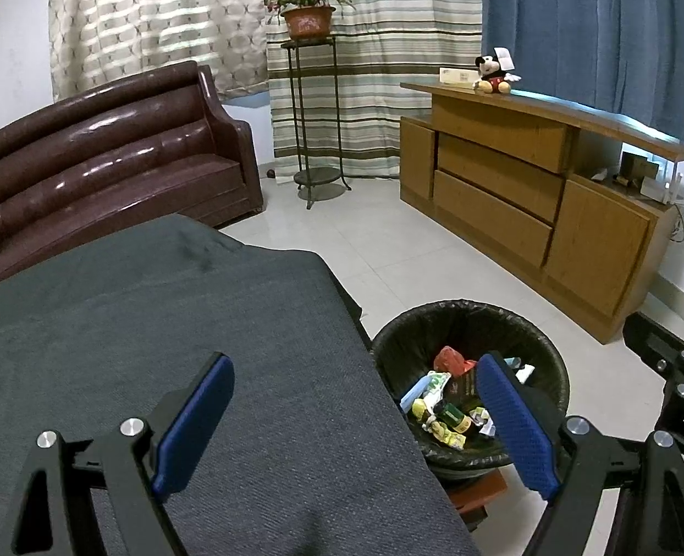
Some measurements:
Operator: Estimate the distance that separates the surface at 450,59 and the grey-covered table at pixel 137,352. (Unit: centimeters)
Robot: ~201.2 cm
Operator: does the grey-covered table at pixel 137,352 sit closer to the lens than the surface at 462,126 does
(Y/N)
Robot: Y
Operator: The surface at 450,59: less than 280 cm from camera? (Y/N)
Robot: Y
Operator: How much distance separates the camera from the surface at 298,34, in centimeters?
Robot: ~136.3 cm
